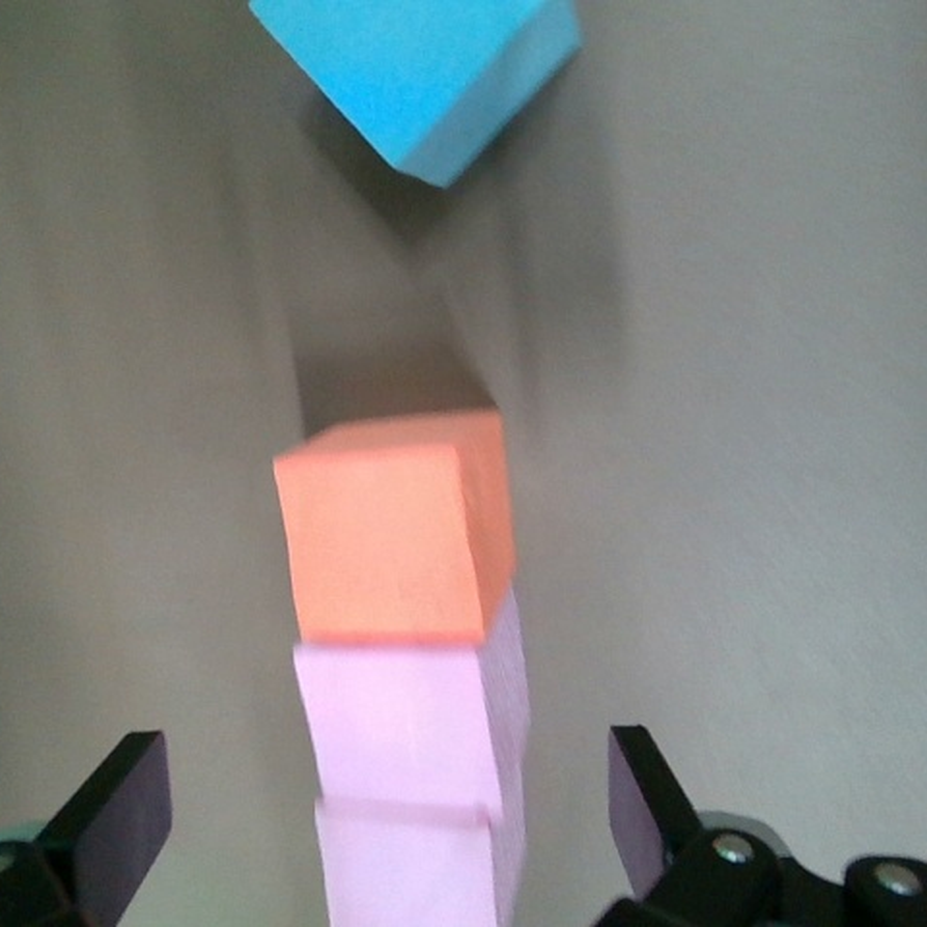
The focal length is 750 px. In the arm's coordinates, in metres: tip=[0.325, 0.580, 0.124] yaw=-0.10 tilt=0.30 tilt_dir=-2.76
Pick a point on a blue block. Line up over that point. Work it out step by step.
Blue block: at (414, 68)
Where the gripper would land: (452, 621)
Error right in the picture ≈ -0.008 m
Error up in the picture ≈ 0.149 m
Picture right, in the arm's axes = (cos(yaw), sin(yaw)) = (cos(-0.10), sin(-0.10)) = (0.995, -0.100)
Picture up, in the arm's axes = (-sin(yaw), cos(yaw)) = (0.100, 0.995)
Move = error right · picture right + error up · picture up = -0.008 · (0.995, -0.100) + 0.149 · (0.100, 0.995) = (0.007, 0.149) m
Target = tip + move = (0.325, 0.580) + (0.007, 0.149) = (0.332, 0.729) m
Distance to move = √(0.007² + 0.149²) = 0.149 m
Lined up to begin with (within 0.02 m)? 0.149 ≥ 0.02, so no
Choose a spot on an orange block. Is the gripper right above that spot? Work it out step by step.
Orange block: at (391, 526)
Where the gripper would land: (452, 621)
Error right in the picture ≈ -0.017 m
Error up in the picture ≈ 0.028 m
Picture right, in the arm's axes = (cos(yaw), sin(yaw)) = (cos(-0.10), sin(-0.10)) = (0.995, -0.100)
Picture up, in the arm's axes = (-sin(yaw), cos(yaw)) = (0.100, 0.995)
Move = error right · picture right + error up · picture up = -0.017 · (0.995, -0.100) + 0.028 · (0.100, 0.995) = (-0.014, 0.030) m
Target = tip + move = (0.325, 0.580) + (-0.014, 0.030) = (0.311, 0.610) m
Distance to move = √((-0.014)² + 0.030²) = 0.033 m
Lined up (within 0.02 m)? 0.033 ≥ 0.02, so no
